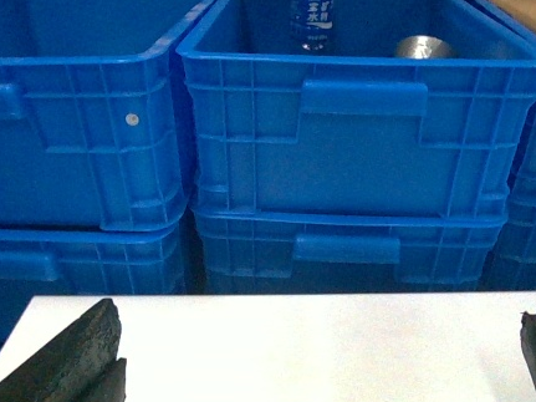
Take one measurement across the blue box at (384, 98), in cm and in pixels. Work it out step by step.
True span ≈ 29.5 cm
Endpoints: (190, 92), (531, 103)
Span in pixels = √((531 − 190)² + (103 − 92)²) = 341 px
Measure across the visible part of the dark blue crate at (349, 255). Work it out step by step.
True span ≈ 29.2 cm
Endpoints: (204, 251), (484, 260)
Span in pixels = √((484 − 204)² + (260 − 251)²) = 280 px
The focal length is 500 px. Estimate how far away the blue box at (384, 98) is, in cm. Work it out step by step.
Depth = focal length × true span ÷ span in pixels = 500 × 29.5 ÷ 341 = 43.3 cm
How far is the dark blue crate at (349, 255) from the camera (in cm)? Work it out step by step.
Depth = focal length × true span ÷ span in pixels = 500 × 29.2 ÷ 280 = 52.1 cm
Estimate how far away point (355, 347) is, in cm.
42.2
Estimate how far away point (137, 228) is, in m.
0.459
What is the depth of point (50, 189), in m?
0.451
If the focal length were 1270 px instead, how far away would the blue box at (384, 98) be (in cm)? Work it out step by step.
Depth = focal length × true span ÷ span in pixels = 1270 × 29.5 ÷ 341 = 109.9 cm
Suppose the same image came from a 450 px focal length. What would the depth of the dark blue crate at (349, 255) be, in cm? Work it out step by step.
Depth = focal length × true span ÷ span in pixels = 450 × 29.2 ÷ 280 = 46.9 cm
